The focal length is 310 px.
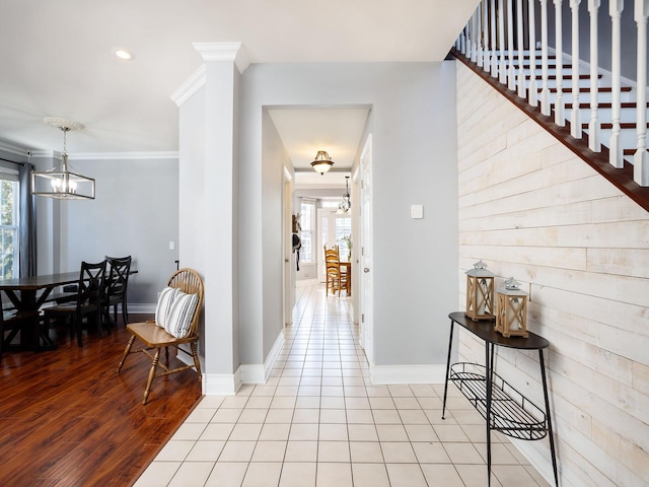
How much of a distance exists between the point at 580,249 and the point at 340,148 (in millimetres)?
3266

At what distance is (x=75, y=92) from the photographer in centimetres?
310

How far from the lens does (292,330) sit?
4.16m

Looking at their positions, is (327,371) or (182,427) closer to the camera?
(182,427)

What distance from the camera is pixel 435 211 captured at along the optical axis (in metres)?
2.57

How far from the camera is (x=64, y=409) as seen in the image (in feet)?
7.25

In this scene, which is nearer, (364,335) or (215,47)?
(215,47)

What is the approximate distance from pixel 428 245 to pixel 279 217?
1.69m

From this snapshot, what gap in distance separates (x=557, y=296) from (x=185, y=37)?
2.82m

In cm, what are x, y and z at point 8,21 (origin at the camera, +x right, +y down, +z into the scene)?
(-210, -147, 209)

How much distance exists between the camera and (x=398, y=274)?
2.55 metres

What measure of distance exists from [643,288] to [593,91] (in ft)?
2.73

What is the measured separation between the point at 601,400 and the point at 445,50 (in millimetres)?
2431

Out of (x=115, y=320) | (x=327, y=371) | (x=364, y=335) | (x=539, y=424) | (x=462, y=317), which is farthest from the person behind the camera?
(x=115, y=320)

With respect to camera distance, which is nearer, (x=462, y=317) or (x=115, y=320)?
(x=462, y=317)

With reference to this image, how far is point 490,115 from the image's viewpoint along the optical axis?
2.08 metres

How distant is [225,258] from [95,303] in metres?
2.63

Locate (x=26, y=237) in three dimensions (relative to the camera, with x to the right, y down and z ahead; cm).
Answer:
(-444, -8, 469)

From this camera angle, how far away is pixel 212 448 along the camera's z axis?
69.6 inches

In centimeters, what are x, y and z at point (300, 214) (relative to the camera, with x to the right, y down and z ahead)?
(-63, -77, 834)

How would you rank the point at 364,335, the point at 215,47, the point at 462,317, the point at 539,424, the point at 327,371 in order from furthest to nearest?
1. the point at 364,335
2. the point at 327,371
3. the point at 215,47
4. the point at 462,317
5. the point at 539,424

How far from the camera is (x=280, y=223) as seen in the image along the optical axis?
357 centimetres

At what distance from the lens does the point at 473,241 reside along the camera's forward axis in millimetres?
2330
